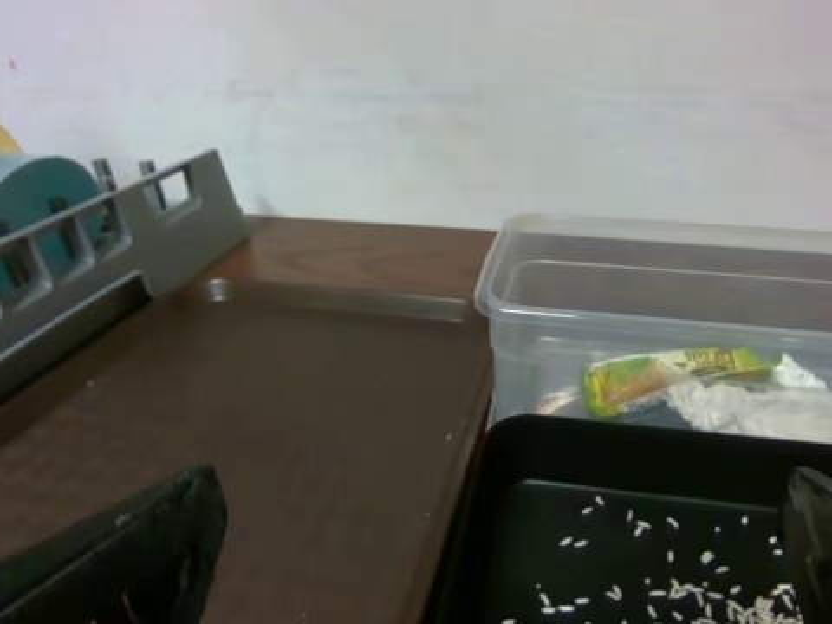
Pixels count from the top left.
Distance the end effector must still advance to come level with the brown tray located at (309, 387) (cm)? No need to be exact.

26

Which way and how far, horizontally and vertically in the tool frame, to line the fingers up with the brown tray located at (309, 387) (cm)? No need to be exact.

left 13, then down 14

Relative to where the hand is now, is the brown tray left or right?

left

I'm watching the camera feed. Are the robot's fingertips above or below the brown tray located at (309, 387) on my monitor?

below

